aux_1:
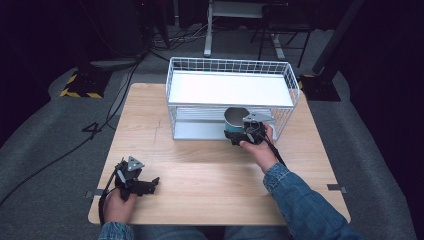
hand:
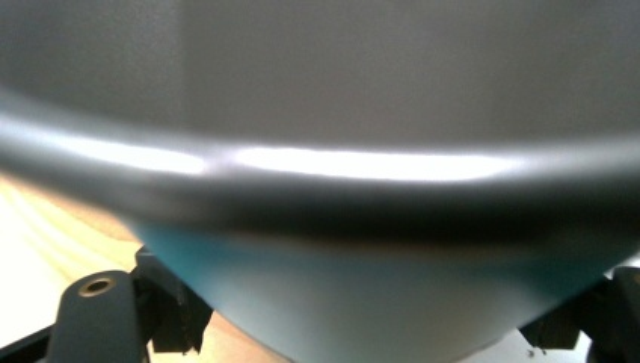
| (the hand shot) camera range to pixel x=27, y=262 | 20.3 cm |
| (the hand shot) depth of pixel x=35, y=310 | 18.3 cm |
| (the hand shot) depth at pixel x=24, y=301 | 18.7 cm |
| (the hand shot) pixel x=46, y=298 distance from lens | 18.8 cm |
